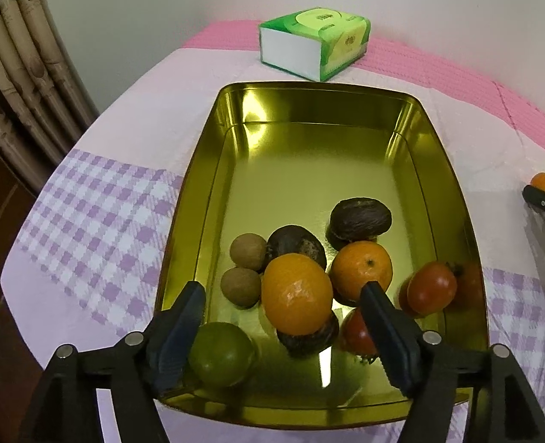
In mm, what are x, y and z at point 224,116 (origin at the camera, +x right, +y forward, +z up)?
(-42, 210, 89)

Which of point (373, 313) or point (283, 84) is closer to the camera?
point (373, 313)

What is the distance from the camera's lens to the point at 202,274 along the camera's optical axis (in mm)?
170

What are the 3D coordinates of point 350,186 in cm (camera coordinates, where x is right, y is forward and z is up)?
(6.1, 20.0, 2.7)

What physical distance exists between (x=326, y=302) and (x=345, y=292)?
0.033 metres

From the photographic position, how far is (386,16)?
1.036 ft

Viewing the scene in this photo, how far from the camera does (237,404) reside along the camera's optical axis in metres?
0.129

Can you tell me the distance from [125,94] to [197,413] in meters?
0.377

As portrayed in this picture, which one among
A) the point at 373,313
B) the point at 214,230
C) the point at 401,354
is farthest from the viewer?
the point at 214,230

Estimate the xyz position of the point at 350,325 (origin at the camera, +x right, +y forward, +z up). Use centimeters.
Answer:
(4.3, 13.4, -5.8)

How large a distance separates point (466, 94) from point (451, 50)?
0.122m

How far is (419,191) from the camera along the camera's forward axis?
0.641 ft

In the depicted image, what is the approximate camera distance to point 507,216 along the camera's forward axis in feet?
0.585

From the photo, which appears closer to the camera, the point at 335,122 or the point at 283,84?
the point at 283,84

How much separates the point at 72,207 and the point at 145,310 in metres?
0.146

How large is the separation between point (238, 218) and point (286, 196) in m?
0.040

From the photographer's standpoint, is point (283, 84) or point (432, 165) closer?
point (432, 165)

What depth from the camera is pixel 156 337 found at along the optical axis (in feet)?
0.241

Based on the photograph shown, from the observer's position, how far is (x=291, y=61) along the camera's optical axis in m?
0.275

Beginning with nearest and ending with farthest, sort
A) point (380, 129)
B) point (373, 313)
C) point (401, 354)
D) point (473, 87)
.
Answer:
1. point (401, 354)
2. point (373, 313)
3. point (380, 129)
4. point (473, 87)

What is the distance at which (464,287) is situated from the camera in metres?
0.126

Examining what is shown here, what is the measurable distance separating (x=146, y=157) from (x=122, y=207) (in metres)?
0.057

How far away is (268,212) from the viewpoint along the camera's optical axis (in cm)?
19.1
